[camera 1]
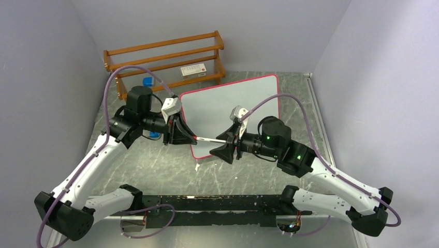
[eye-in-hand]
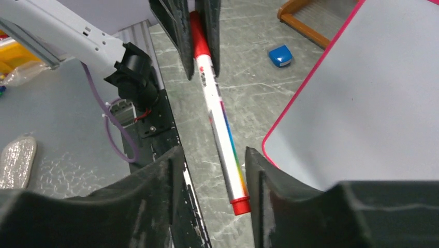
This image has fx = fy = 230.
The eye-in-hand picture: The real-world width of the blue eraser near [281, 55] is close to 48 millimeters.
